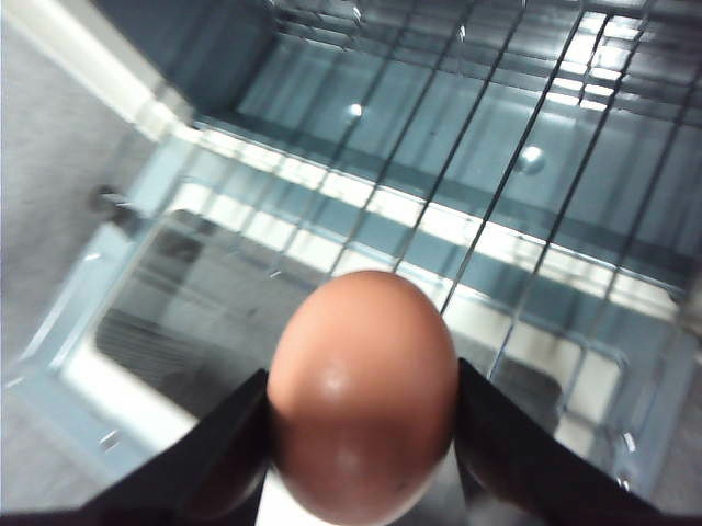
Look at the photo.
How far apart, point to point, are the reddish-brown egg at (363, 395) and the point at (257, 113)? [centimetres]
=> 24.8
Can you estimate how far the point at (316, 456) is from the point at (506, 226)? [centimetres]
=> 16.5
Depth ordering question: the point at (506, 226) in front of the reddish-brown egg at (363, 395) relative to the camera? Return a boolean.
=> False
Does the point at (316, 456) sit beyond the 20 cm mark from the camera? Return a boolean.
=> False
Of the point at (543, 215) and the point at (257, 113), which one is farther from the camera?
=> point at (257, 113)
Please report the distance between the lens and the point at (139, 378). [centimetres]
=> 28.9
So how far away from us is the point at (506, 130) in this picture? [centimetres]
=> 25.2
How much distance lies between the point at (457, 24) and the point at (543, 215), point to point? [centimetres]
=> 11.5
